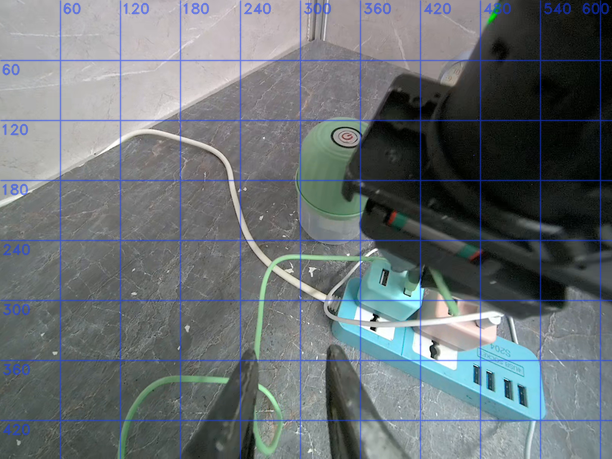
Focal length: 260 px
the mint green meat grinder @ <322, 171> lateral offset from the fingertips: right: 2.6cm
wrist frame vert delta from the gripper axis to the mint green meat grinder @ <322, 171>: up: 2.2cm
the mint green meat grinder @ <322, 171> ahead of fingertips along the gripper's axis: 15.4cm
